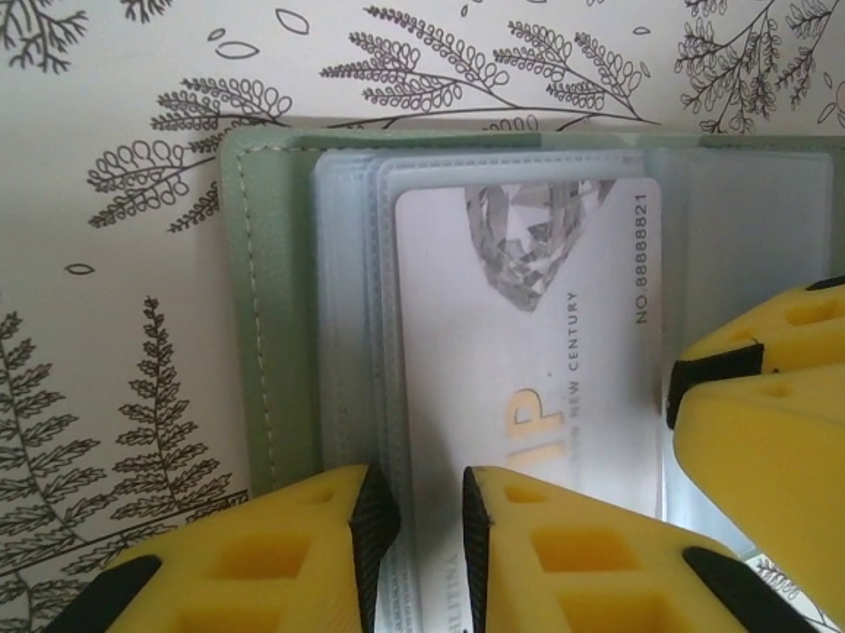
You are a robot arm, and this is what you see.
Q: left or right to line up w/ the white credit card at 522,355?
A: right
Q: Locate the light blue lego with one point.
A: light blue lego not visible
Q: Where in the image do you see the card holder, and how far from the camera (in cm)?
A: 268,355, 9.0 centimeters
